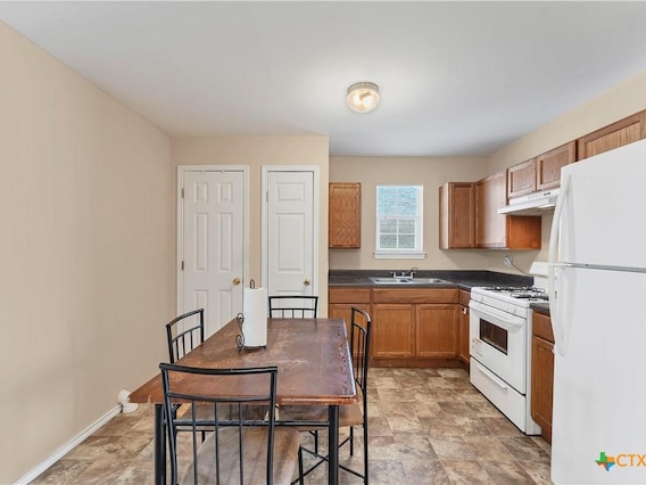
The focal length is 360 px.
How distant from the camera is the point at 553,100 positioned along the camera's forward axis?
9.15 ft

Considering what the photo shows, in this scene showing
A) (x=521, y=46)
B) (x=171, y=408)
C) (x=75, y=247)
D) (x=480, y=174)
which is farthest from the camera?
(x=480, y=174)

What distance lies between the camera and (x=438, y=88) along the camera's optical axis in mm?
2565

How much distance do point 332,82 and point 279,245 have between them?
1.79 m

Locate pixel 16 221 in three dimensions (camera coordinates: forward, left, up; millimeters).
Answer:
(1955, 1623, 112)

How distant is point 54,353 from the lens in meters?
2.21

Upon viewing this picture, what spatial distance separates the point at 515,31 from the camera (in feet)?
6.23

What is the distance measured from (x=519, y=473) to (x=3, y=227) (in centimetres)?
311

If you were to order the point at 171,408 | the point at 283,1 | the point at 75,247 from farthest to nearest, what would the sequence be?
the point at 75,247, the point at 283,1, the point at 171,408

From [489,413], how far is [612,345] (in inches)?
64.9

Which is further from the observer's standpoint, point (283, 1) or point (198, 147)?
point (198, 147)

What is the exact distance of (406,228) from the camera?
15.2ft

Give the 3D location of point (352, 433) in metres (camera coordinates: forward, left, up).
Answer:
(2.24, -0.18, -1.18)

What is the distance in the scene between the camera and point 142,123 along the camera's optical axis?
3.28 m

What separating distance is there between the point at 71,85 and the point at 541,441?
390cm

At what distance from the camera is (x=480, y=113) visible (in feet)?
10.0

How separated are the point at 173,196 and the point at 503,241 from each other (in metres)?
3.36

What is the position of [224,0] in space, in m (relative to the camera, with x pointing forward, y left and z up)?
(1.72, 0.46, 1.14)

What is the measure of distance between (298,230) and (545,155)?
7.52 ft

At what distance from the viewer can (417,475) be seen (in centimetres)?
206

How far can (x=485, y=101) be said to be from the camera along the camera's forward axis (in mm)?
2810

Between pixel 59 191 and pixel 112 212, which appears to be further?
pixel 112 212

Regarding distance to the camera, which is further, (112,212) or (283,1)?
(112,212)
